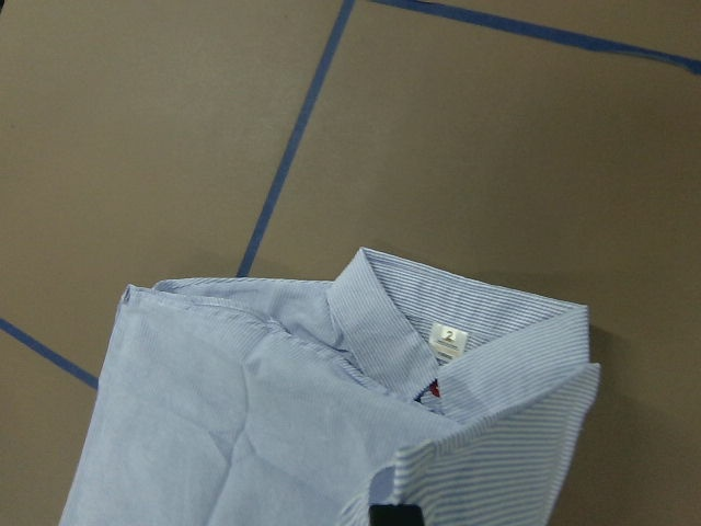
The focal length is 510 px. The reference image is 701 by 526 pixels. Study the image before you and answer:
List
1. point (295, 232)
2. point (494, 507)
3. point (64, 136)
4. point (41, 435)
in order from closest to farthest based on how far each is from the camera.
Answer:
point (494, 507)
point (295, 232)
point (41, 435)
point (64, 136)

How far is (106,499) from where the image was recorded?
1.432 ft

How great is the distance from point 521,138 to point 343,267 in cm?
15.9

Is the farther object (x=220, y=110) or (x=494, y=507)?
(x=220, y=110)

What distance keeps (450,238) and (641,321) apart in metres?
0.13

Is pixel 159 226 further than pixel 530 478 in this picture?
Yes

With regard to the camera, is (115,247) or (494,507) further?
(115,247)

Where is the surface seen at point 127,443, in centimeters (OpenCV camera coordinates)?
(-19.4, 15.7, 43.6)

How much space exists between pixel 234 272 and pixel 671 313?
313 mm

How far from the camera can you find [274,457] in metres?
0.38

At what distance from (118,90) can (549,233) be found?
0.41 metres

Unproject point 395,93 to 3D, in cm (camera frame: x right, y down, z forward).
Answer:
(3.4, -13.0, 39.1)

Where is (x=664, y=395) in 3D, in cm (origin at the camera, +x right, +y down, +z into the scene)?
(19.2, 8.2, 31.1)

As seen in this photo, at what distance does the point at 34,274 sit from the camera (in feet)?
1.62

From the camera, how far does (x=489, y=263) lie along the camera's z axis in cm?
35.4

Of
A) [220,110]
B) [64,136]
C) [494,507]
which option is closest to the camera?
[494,507]

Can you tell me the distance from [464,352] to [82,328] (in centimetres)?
35.0

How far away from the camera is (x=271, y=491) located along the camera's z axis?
0.38m

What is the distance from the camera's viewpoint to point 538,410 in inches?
9.17

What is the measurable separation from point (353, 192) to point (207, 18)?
0.731 ft

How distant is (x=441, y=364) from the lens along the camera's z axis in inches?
13.48

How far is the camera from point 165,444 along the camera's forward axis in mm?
423

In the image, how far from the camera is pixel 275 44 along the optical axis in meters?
0.43
